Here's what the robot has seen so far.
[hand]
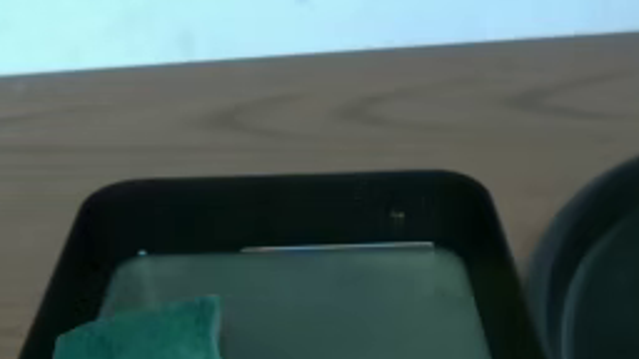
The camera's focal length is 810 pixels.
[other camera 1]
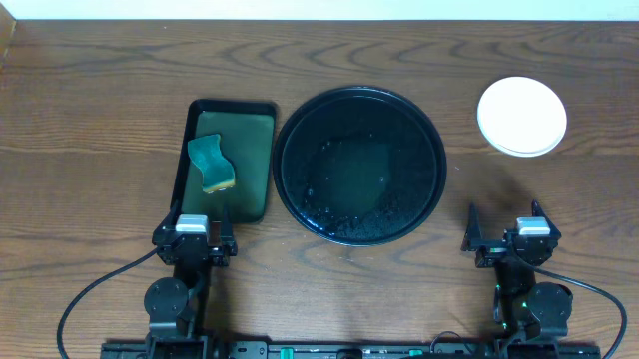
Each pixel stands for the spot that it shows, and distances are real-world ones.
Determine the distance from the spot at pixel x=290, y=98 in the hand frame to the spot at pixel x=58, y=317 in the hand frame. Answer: approx. 27.1 cm
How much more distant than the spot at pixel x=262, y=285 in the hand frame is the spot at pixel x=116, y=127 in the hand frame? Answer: approx. 14.7 cm
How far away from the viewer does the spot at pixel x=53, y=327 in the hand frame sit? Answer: approx. 31.5 cm
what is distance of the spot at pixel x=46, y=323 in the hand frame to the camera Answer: approx. 30.8 cm
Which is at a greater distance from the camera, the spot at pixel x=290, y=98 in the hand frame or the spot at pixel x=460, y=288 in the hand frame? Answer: the spot at pixel x=290, y=98 in the hand frame
